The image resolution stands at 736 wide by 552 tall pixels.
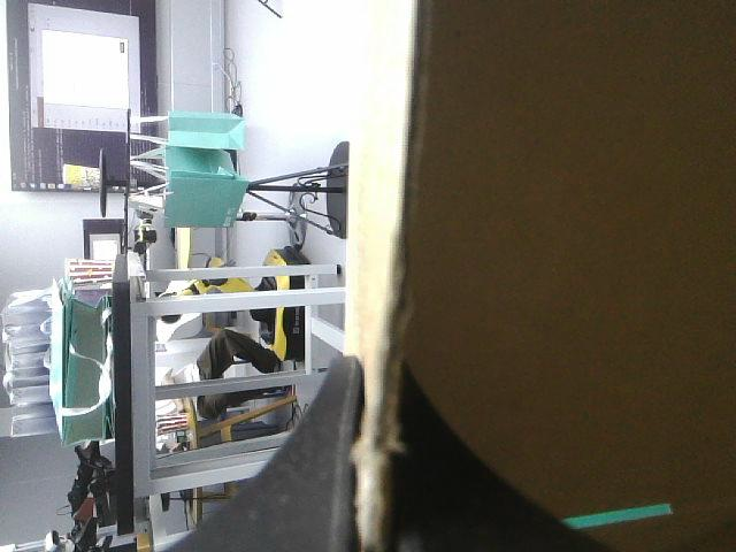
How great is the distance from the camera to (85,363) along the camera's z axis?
1.614m

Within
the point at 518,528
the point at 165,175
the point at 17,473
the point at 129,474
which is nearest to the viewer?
the point at 518,528

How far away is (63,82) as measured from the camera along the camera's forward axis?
14.855 feet

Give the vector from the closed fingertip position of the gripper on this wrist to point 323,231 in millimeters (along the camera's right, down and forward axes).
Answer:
(-211, -116, 2851)

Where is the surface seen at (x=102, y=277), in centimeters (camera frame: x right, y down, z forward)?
(-94.6, 10.9, 207.9)

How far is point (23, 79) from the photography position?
4.433m

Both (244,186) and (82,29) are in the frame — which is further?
(82,29)

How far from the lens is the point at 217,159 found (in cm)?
242.2

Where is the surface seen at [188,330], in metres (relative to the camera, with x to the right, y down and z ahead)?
(-1.316, 0.622, 4.277)

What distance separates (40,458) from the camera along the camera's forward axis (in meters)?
3.853

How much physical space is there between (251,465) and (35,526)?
113.08 inches

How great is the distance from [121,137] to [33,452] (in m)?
2.457

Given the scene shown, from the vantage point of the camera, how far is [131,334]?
4.980 feet

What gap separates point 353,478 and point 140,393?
1625mm

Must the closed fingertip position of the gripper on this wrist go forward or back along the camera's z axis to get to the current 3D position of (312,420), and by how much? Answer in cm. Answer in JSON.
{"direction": "back", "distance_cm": 3.1}

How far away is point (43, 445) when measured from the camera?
12.683 feet

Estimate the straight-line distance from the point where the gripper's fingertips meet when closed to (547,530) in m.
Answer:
0.062

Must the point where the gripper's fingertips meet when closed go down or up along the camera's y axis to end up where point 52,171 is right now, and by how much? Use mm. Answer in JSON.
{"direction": "up", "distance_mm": 633}

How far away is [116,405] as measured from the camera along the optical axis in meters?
1.496

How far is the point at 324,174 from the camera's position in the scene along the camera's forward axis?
280.7 centimetres

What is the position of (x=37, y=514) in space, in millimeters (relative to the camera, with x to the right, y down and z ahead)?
(-2123, 1741, 3737)

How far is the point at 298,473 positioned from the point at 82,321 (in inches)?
68.21

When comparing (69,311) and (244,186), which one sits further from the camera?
(244,186)

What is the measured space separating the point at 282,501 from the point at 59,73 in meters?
5.232

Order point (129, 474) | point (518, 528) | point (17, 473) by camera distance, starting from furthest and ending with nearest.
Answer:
1. point (17, 473)
2. point (129, 474)
3. point (518, 528)

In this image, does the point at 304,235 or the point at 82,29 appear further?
the point at 82,29

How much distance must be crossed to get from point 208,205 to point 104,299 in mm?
902
